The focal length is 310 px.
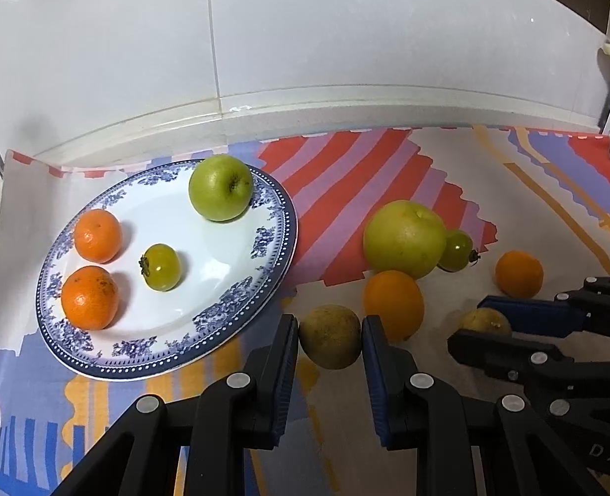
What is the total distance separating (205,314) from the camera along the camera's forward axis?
6.49 inches

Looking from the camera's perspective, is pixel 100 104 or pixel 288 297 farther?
pixel 100 104

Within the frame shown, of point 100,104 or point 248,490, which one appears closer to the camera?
point 248,490

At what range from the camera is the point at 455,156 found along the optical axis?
0.306 meters

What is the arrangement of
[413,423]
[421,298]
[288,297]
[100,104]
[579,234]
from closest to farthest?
[413,423] < [421,298] < [288,297] < [579,234] < [100,104]

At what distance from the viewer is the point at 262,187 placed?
0.245 metres

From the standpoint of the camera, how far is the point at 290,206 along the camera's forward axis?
0.222 meters

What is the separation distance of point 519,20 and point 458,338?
42.1cm

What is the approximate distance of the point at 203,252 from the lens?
0.209 m

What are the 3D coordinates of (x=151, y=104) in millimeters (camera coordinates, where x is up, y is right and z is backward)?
(150, -165, -268)

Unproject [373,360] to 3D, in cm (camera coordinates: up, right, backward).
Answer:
(-3.6, 2.1, -9.0)

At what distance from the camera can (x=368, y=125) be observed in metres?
0.323

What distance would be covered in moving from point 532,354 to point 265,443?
0.330 ft

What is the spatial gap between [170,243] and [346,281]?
134 millimetres

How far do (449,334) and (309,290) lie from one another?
0.089 m

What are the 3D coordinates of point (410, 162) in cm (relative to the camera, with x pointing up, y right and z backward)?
(8.9, 10.8, -29.5)

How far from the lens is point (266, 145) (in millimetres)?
306

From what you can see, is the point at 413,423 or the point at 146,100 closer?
the point at 413,423

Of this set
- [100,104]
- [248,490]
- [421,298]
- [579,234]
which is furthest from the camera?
[100,104]

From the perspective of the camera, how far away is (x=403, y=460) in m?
0.112

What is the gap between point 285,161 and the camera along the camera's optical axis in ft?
0.956

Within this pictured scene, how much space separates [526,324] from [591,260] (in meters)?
0.165

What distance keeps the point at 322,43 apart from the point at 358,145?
117mm
